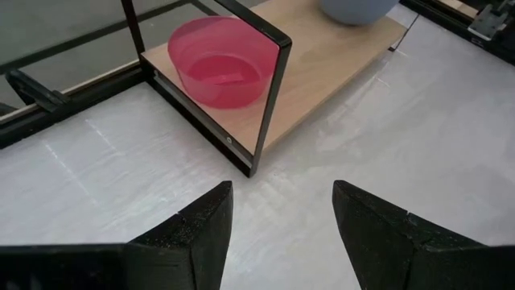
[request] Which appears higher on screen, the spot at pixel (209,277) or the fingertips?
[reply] the fingertips
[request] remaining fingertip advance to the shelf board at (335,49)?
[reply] 0.319 m
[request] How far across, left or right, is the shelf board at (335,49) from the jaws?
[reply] right 0.101 m
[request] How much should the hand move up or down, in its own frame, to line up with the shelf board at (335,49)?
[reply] up 0.060 m
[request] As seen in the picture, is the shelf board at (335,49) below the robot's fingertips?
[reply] no
